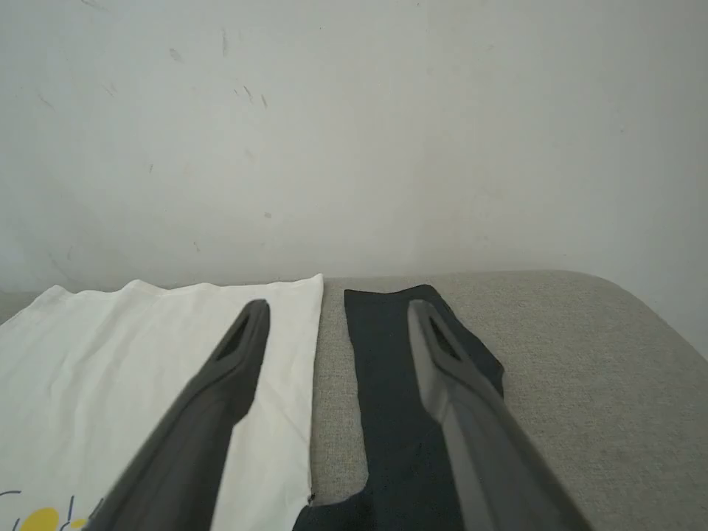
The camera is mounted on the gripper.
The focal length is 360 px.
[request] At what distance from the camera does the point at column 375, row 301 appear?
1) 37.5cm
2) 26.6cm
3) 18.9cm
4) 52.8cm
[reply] 1) 37.5cm
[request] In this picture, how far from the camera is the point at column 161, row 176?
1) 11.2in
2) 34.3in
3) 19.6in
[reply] 3) 19.6in
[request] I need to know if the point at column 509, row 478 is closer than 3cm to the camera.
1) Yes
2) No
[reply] 2) No
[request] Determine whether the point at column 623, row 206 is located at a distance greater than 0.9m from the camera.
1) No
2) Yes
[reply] 1) No
